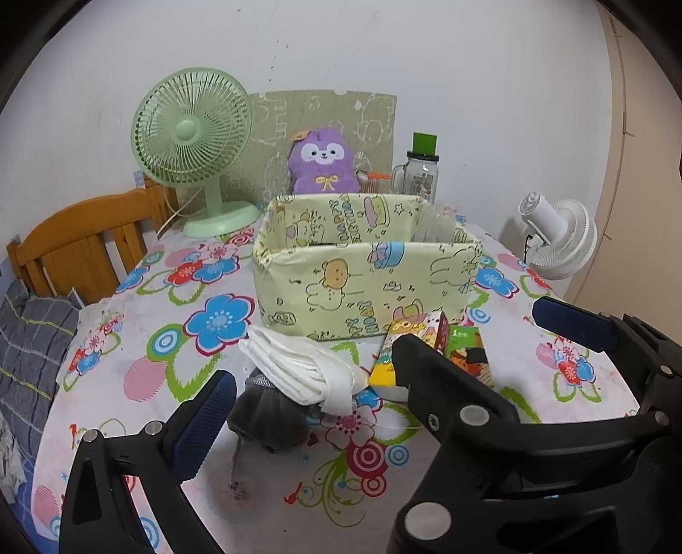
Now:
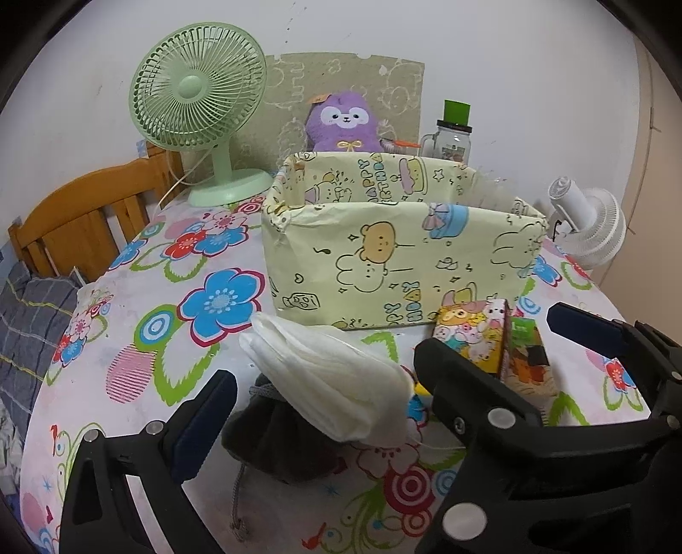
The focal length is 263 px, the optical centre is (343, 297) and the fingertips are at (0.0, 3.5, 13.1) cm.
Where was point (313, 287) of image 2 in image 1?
[290, 308]
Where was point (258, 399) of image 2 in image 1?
[252, 386]
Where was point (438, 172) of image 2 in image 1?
[398, 206]
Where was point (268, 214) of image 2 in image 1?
[256, 257]
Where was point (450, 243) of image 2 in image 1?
[392, 271]
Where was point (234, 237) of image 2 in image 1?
[227, 267]
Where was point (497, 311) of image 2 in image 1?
[433, 321]
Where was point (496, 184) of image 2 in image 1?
[437, 218]
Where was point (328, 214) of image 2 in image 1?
[298, 256]
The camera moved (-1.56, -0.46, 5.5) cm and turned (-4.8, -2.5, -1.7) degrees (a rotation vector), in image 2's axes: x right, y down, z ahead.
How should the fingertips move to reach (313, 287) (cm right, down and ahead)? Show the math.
In image 1: (290, 308)
Lens distortion: too large to triangulate
Depth by eye ≈ 15.0 cm
Right of the camera = (x - centre x) * depth / focal length = (313 - 343) * 15.0 / 263 = -1.7 cm
Down from the camera = (y - centre y) * depth / focal length = (287 - 297) * 15.0 / 263 = -0.6 cm
Offset = (right, down, depth) - fingertips = (-1.7, -0.6, 15.0) - (0.0, 3.5, 13.1) = (-1.7, -4.1, 1.9) cm
If I closed now, would that point be between the fingertips? no
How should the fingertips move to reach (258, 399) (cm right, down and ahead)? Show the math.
In image 1: (252, 386)
Lens distortion: small
Without the rotation = (252, 386) rotated by (4.8, 2.5, 1.7) degrees = (264, 359)
Shift in y = 359 - 399 = -40 px
Pixels from centre = 359 - 297 = 62 px
Depth = (focal length * move down - pixels from centre * move ahead) / shift = (263 * (-0.46) - 62 * 5.5) / (-40) = (-120.98 - 341) / (-40) = -461.98 / (-40) = 11.5 cm
Right of the camera ≈ -4.2 cm
Down from the camera ≈ 4.9 cm
Offset = (right, down, depth) - fingertips = (-4.2, 4.9, 11.5) - (0.0, 3.5, 13.1) = (-4.2, 1.4, -1.6) cm
If I closed now, would that point be between the fingertips? maybe
